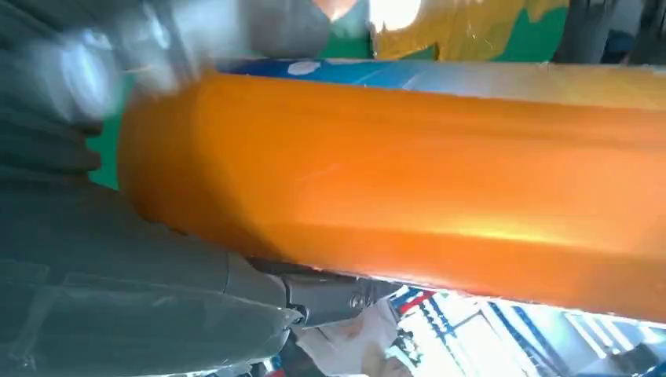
Give the depth of the spot at pixel (553, 42) relative to the camera. I need it in centimetres.

68.2 cm

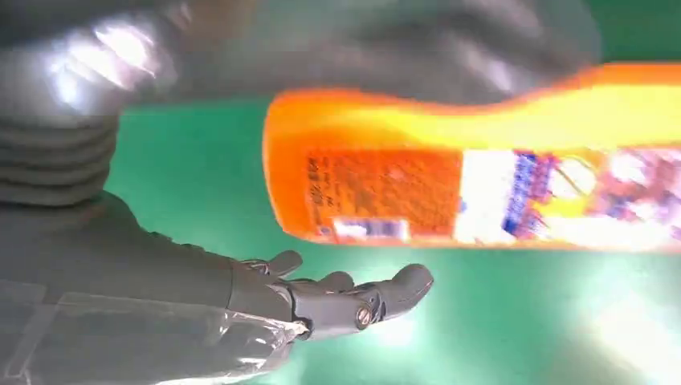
Give the depth of the spot at pixel (485, 309) relative to the camera. I need it in centimetres.

31.2 cm

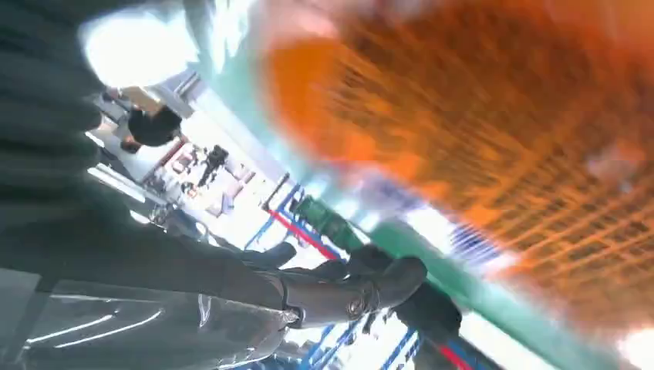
Give the depth of the spot at pixel (433, 299) relative to the camera. I need it in centimetres.

73.7 cm

